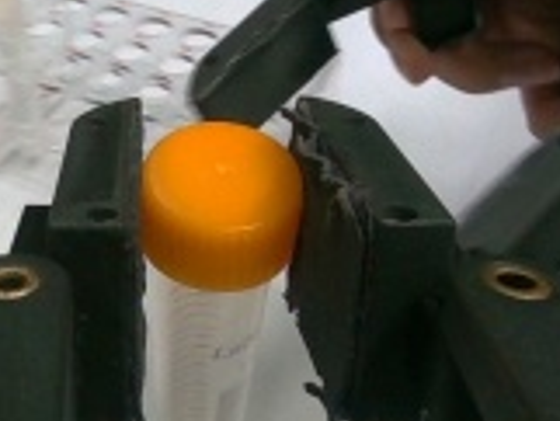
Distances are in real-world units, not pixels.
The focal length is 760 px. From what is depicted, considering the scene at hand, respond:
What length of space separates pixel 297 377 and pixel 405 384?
23.5 cm

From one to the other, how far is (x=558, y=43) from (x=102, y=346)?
7.19 inches

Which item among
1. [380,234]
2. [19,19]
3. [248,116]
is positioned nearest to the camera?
[380,234]

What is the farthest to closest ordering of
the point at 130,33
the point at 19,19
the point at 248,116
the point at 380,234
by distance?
the point at 130,33
the point at 19,19
the point at 248,116
the point at 380,234

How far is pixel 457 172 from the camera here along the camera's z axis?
0.406m

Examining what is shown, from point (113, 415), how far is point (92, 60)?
0.904 feet

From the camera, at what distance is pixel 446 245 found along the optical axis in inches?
2.93

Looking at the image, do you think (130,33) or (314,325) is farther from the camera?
(130,33)

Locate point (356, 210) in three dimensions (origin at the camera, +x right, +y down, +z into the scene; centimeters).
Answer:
(0.7, 0.0, 7.6)

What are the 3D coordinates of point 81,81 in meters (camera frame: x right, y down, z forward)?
(-0.088, -0.057, 0.324)

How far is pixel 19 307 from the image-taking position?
63 mm

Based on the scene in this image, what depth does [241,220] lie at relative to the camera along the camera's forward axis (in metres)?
0.082

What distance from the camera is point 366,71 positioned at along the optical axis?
0.462m

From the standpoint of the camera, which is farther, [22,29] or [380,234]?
[22,29]

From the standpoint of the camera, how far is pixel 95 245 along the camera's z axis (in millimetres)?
71

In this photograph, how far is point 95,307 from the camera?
7.4cm

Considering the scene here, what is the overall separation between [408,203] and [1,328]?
0.131 ft

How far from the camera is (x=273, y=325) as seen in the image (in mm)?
328

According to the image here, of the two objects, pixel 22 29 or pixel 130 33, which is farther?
pixel 130 33

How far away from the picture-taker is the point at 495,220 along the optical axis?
14.0 cm

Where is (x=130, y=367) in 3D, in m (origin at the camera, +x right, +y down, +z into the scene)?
(-0.016, 0.016, 0.079)

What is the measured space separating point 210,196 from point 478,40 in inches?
6.43

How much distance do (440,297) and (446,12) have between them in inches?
5.86
